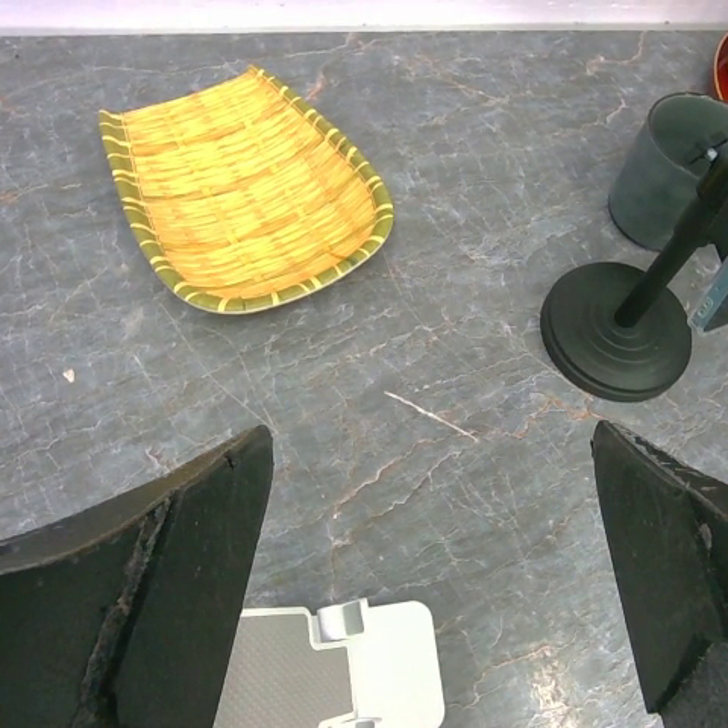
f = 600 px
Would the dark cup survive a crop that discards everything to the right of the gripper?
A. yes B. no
B.
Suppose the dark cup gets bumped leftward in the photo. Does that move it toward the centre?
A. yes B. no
A.
